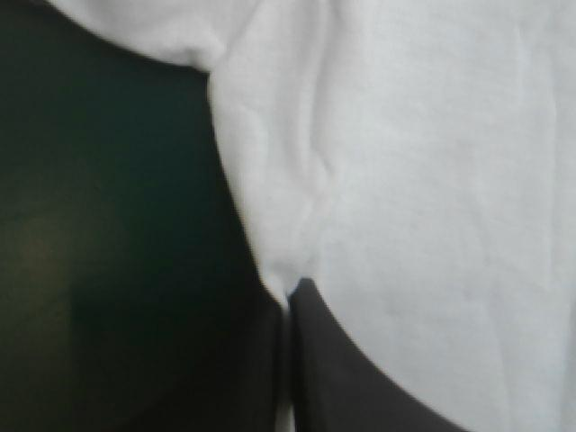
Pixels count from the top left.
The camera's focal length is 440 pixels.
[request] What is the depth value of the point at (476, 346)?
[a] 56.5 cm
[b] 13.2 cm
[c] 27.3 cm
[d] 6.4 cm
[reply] b
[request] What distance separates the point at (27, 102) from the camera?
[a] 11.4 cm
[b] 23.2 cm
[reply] a
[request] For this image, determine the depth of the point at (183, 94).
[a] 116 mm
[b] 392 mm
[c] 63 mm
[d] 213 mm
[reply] a
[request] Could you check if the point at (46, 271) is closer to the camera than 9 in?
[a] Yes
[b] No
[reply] a
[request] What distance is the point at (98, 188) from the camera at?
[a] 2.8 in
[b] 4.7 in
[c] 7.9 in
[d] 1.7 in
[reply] b
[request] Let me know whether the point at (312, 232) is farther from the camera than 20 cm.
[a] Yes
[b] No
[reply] b
